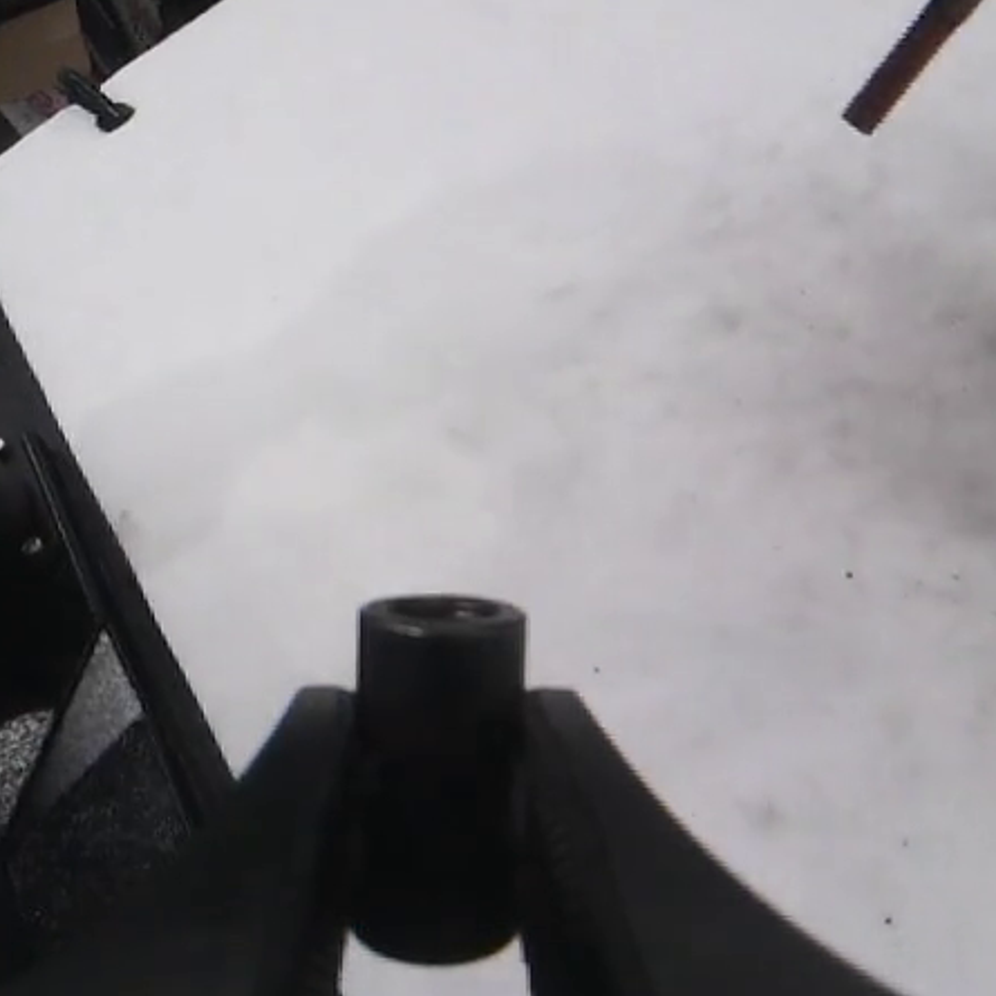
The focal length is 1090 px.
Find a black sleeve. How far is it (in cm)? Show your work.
Location: (442, 647)
Opposite edges: (430, 964), (442, 597)
Apparent span = √((442 - 430)² + (964 - 597)²) = 367 px
Actual span ≈ 3.6 cm
Depth = focal length · actual span / apparent span = 1090 · 3.6 / 367 = 10.7 cm
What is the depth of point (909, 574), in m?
0.323
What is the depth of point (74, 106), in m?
0.695
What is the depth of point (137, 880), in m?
0.352
